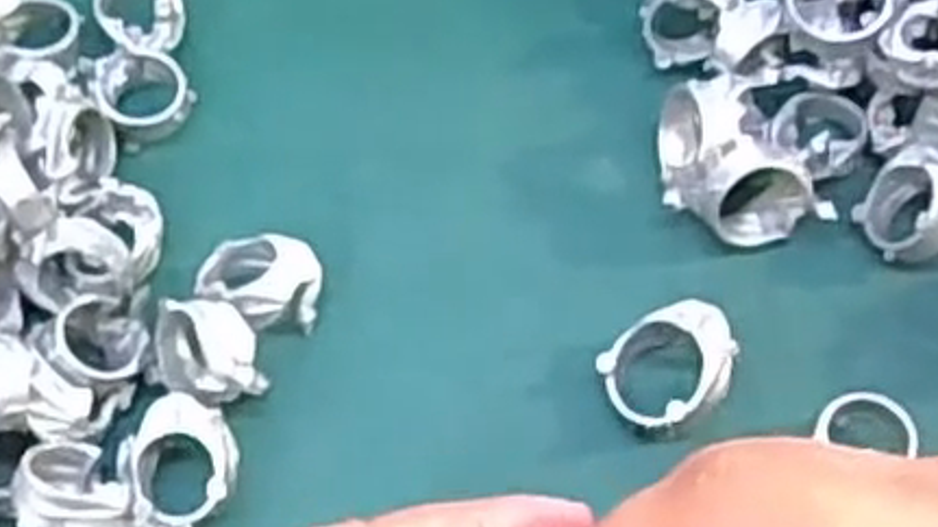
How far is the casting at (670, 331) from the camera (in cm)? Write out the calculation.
Endpoints: (610, 406), (731, 327)
True size: about 3.4 cm
Size in the image = sqrt((731 - 610)^2 + (406 - 327)^2) = 145 px
Focal length: about 1440 px
Distance from the camera = focal length * true size / size in the image = 1440 * 3.4 / 145 = 33.8 cm
